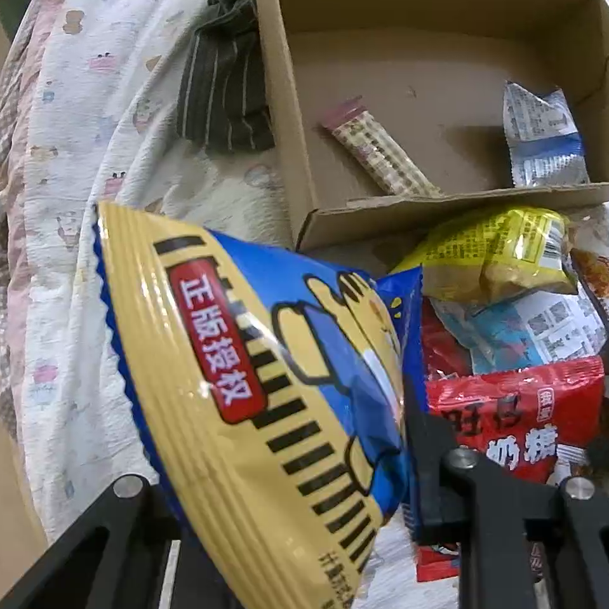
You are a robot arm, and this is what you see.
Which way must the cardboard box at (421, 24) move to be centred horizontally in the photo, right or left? left
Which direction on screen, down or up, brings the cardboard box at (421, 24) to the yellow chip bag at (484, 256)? down
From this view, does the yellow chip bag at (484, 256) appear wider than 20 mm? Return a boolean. true
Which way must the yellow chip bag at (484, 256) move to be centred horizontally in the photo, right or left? left
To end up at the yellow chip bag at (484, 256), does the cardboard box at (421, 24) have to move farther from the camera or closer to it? closer
